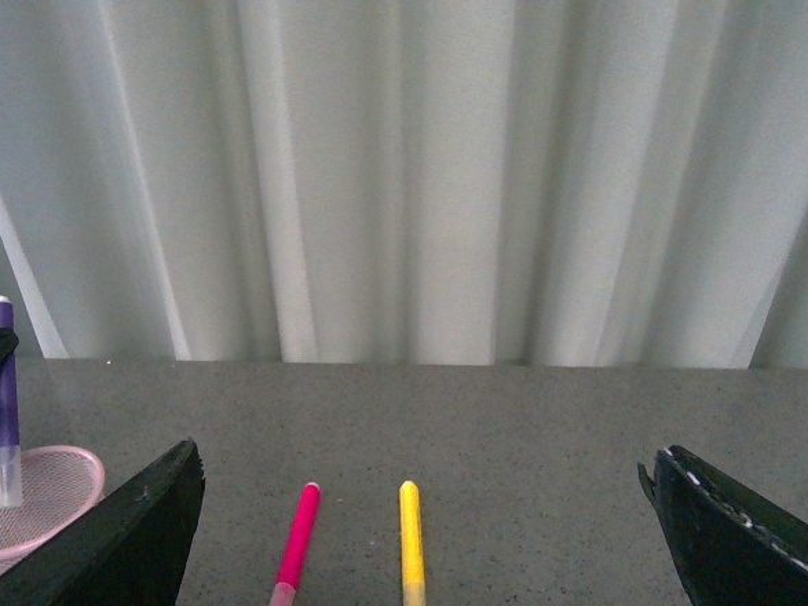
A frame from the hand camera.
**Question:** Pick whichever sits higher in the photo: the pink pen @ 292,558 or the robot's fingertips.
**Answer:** The robot's fingertips are higher in the photo.

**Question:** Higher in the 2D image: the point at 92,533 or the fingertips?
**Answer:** The fingertips are higher in the 2D image.

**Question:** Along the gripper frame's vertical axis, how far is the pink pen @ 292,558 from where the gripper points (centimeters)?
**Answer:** The up/down offset of the pink pen @ 292,558 from the tool axis, in the gripper's own frame, is 27.1cm down.

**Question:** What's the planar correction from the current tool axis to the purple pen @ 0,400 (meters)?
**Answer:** The in-plane displacement from the gripper axis to the purple pen @ 0,400 amounts to 0.251m to the left and 0.142m down.

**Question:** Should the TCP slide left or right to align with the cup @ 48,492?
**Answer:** Left!

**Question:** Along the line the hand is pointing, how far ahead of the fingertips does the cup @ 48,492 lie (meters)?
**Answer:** About 0.186m, forward only.

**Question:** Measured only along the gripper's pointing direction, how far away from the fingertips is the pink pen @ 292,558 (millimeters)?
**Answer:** That'd be 189mm.

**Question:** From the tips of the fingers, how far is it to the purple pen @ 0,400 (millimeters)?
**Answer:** The fingertips are 356mm from the purple pen @ 0,400.

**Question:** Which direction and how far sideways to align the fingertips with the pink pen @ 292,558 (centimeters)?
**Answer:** That's 6.8cm to the left.

